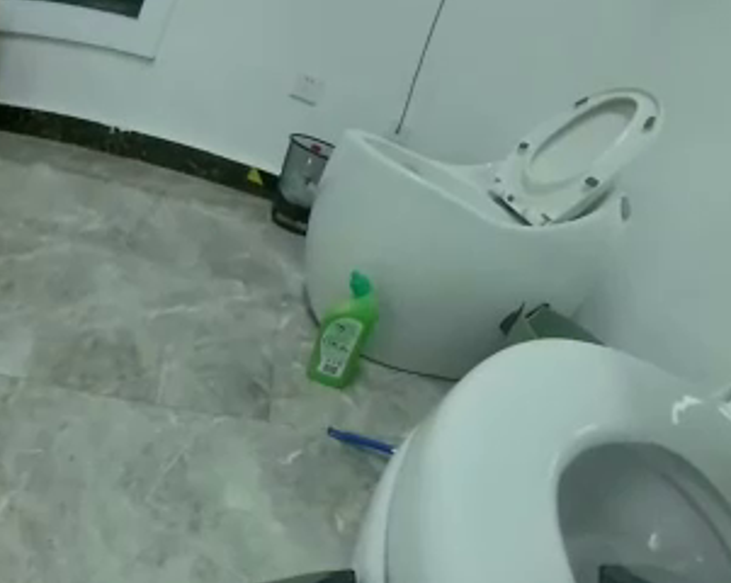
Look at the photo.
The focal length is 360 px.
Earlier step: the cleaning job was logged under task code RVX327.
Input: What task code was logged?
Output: The task code logged was RVX327.
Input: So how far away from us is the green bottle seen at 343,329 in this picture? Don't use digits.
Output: twenty-six inches
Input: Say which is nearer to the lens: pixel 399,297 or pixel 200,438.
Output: pixel 200,438
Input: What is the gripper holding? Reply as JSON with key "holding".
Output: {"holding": null}
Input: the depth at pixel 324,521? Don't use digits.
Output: nineteen inches
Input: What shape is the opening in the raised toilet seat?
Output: Oval
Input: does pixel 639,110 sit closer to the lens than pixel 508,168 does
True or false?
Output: true
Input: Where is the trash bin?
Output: Next to the far toilet, by the wall
